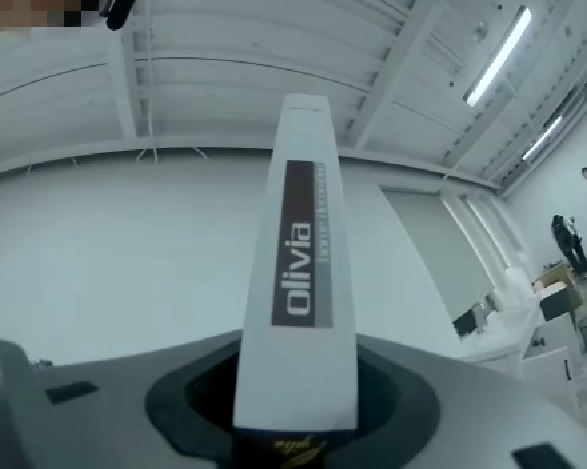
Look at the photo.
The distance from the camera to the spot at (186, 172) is 1.4 m.
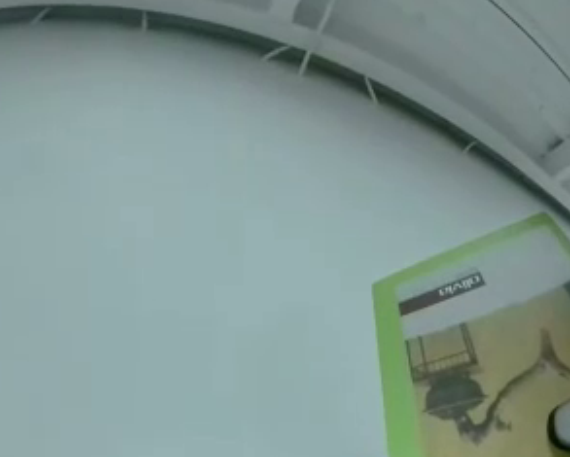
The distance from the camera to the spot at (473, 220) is 1.2 m.
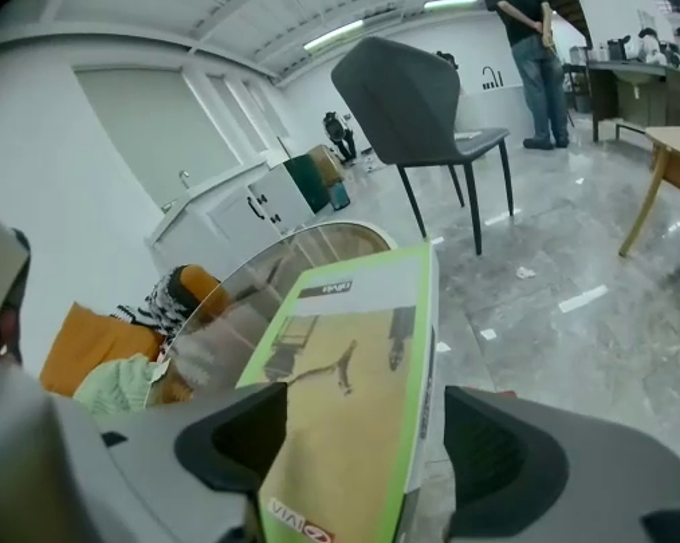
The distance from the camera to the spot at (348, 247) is 0.4 m.
